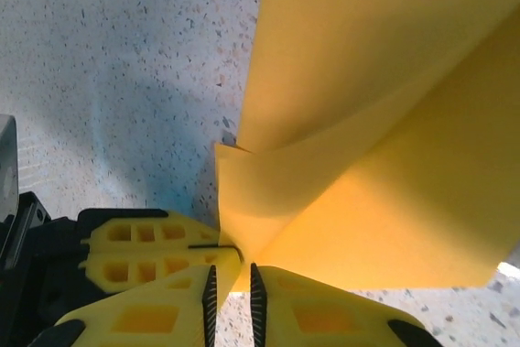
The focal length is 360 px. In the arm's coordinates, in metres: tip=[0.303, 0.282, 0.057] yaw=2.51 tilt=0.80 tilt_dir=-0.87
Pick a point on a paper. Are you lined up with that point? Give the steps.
Paper: at (373, 91)
Where the gripper would land if lowered straight down: (330, 219)
Gap right in the picture ≈ 0.010 m
Gap up in the picture ≈ 0.046 m
Picture right, in the arm's axes = (cos(yaw), sin(yaw)) = (cos(2.51), sin(2.51)) = (-0.807, 0.590)
Picture up, in the arm's axes = (-sin(yaw), cos(yaw)) = (-0.590, -0.807)
Move = gap right * picture right + gap up * picture up = 0.010 * (-0.807, 0.590) + 0.046 * (-0.590, -0.807) = (-0.035, -0.031) m
Goal = tip + move = (0.303, 0.282) + (-0.035, -0.031) = (0.268, 0.251) m
Length of the move = sqrt((-0.035)^2 + (-0.031)^2) = 0.047 m
Lined up (within 0.02 m)? 0.047 >= 0.02, so no
